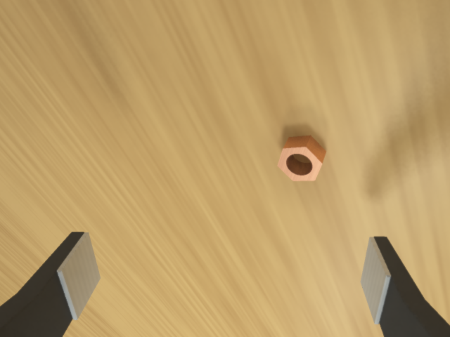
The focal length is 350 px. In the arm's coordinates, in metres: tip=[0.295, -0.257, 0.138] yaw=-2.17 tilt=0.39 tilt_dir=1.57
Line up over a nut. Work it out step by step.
Nut: at (297, 166)
Where the gripper would land: (267, 182)
Gap right in the image ≈ 0.013 m
Gap up in the image ≈ 0.016 m
Image right, in the arm's axes = (cos(yaw), sin(yaw)) = (cos(-2.17), sin(-2.17)) = (-0.564, -0.826)
Image up, in the arm's axes = (-sin(yaw), cos(yaw)) = (0.826, -0.564)
Move = gap right * image right + gap up * image up = 0.013 * (-0.564, -0.826) + 0.016 * (0.826, -0.564) = (0.006, -0.020) m
Target = tip + move = (0.295, -0.257) + (0.006, -0.020) = (0.301, -0.277) m
Distance to move = sqrt(0.006^2 + (-0.020)^2) = 0.021 m
Lined up before the move (within 0.02 m)? 0.021 >= 0.02, so no
